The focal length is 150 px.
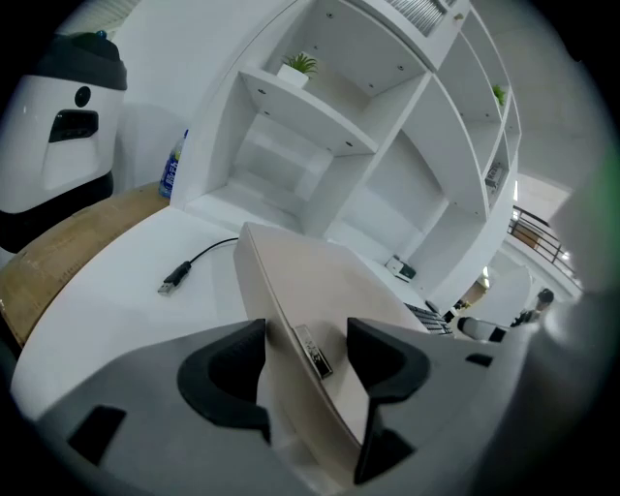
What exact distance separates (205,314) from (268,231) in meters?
0.118

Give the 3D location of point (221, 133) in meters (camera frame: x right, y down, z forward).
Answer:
(-0.157, -0.206, 0.197)

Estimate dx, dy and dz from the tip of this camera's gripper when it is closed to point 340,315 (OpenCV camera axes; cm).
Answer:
(1.9, 0.6, 1.0)

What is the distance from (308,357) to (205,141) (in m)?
0.309

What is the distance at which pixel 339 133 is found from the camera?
217 mm

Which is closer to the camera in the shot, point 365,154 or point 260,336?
point 260,336

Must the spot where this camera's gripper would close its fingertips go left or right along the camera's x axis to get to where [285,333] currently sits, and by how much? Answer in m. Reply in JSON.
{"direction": "left", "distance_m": 0.023}

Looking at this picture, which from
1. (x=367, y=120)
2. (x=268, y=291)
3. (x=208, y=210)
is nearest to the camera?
(x=268, y=291)

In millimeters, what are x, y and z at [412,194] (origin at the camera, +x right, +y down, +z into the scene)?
(487, -256, 585)

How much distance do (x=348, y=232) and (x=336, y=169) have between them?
283 mm

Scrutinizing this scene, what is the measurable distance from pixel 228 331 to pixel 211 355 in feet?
0.068

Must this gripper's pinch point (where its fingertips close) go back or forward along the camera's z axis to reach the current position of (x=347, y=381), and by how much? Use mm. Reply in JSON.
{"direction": "back", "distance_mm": 39}

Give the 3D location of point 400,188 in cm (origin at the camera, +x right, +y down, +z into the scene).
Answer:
(40.7, -26.7, 56.2)

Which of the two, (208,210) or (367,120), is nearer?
(208,210)

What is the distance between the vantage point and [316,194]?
0.407 m

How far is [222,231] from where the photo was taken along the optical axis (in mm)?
229

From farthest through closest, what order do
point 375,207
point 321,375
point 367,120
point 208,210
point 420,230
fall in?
point 420,230
point 375,207
point 367,120
point 208,210
point 321,375

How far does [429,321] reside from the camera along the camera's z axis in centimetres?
33.4

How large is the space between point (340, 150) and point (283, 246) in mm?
289

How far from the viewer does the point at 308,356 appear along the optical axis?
0.073 meters

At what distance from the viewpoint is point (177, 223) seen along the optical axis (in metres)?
0.176

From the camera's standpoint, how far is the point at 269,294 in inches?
4.07

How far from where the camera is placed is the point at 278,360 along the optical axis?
0.085 m

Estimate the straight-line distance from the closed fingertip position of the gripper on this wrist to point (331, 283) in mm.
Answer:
51

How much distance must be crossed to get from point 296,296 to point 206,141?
10.79 inches

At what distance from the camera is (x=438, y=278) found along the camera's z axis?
0.583 meters

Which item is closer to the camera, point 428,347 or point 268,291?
point 428,347
